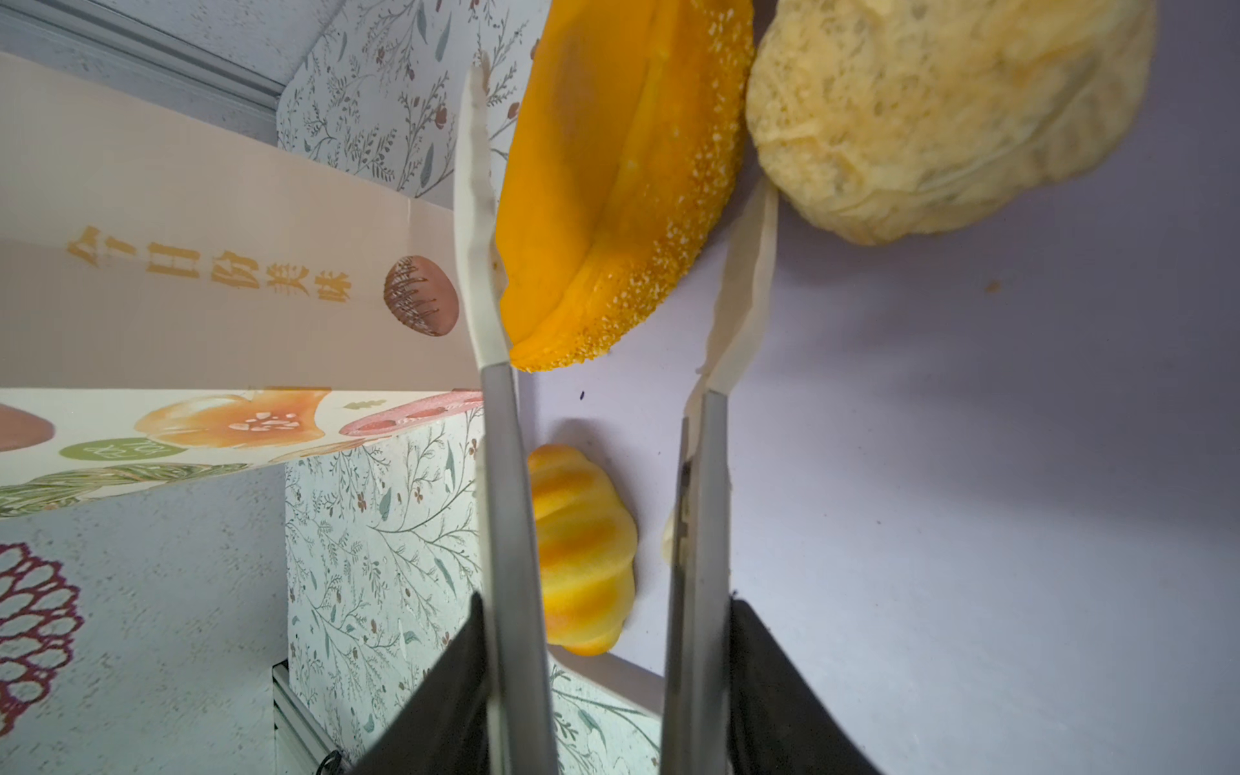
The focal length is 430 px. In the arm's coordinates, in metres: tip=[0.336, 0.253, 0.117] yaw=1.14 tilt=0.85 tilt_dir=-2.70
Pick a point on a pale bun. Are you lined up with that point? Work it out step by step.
Pale bun: pixel (941, 114)
Spot straight below the gripper: (611, 624)
Offset right in the picture ≈ 0.057 m
Offset up in the picture ≈ 0.103 m
Picture right, in the arm's axes = (cos(yaw), sin(yaw)) = (cos(1.14), sin(1.14)) = (0.418, 0.909)
Picture up, in the arm's axes = (-sin(yaw), cos(yaw)) = (-0.909, 0.418)
Move = offset right × picture right + offset up × picture up = 0.057 × (0.418, 0.909) + 0.103 × (-0.909, 0.418) = (-0.070, 0.095) m
Target = tip + move = (0.336, 0.253) + (-0.070, 0.095) = (0.266, 0.348) m
Length of the move = √((-0.070)² + 0.095²) = 0.118 m
Lined up (within 0.02 m)? 0.118 ≥ 0.02, so no
